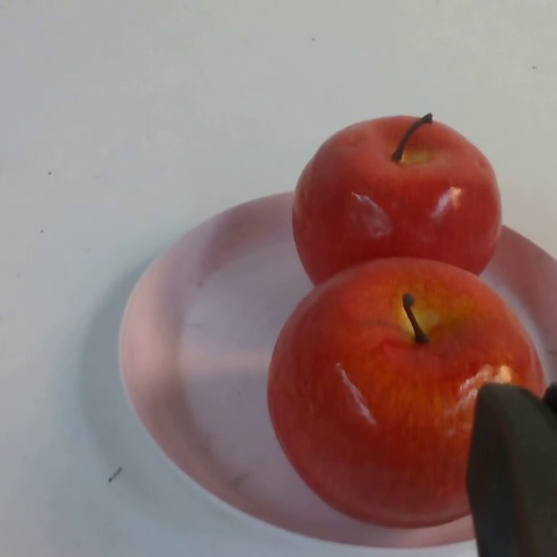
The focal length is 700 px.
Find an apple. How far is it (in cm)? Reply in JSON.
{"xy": [389, 348], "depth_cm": 18.5}
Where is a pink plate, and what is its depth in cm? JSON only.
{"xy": [211, 304], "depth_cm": 29.7}
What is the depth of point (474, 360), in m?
0.18
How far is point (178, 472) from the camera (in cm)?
23.8
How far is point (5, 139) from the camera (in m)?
0.40
